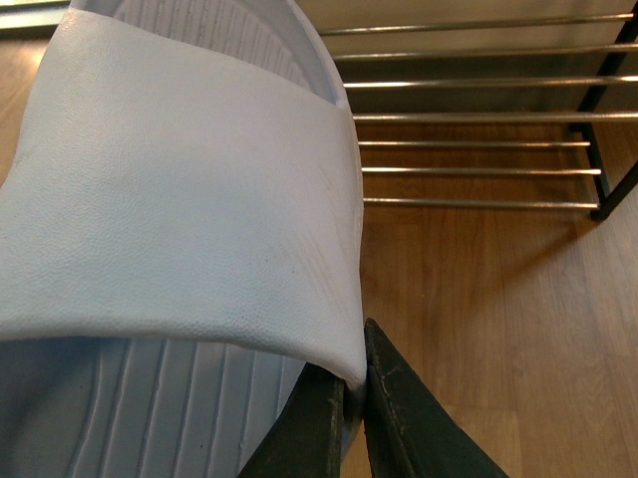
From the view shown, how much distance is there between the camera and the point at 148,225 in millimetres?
66

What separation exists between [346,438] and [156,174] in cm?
6.2

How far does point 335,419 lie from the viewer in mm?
65

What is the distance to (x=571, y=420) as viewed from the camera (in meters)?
0.428

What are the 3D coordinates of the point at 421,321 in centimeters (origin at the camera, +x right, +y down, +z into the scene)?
(12.8, 9.8, 49.9)

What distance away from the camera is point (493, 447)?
1.392 feet

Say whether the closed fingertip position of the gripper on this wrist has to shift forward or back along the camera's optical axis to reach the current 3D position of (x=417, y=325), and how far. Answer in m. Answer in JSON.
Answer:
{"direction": "forward", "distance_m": 0.397}

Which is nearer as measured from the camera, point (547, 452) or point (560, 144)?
point (547, 452)

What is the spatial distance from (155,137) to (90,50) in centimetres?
3.2

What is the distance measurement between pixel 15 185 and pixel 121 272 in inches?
1.12

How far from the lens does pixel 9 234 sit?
2.46 inches

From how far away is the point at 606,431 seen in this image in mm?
419

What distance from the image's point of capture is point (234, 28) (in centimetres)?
11.7

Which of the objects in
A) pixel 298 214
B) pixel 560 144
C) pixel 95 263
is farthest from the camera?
pixel 560 144

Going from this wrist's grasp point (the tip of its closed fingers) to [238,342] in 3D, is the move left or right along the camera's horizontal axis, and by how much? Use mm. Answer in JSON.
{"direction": "left", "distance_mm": 21}

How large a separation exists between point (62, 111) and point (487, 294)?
20.18 inches

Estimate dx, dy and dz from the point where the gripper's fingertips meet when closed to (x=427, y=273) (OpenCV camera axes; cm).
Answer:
(13.6, 1.7, 43.0)

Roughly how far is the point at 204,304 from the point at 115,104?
4.8cm

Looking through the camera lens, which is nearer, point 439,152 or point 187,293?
point 187,293

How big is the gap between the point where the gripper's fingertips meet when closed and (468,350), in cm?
42.5

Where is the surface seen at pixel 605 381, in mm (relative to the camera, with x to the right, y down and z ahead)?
(321, 155, 441)

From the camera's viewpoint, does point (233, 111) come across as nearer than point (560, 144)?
Yes

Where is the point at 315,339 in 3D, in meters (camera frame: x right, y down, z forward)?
(-0.001, 0.017, 0.070)

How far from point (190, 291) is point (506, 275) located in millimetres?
526

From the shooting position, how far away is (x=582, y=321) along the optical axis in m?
0.474

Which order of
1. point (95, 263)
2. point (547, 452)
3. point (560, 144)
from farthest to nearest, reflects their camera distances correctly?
point (560, 144) > point (547, 452) > point (95, 263)

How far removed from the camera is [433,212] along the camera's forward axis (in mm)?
577
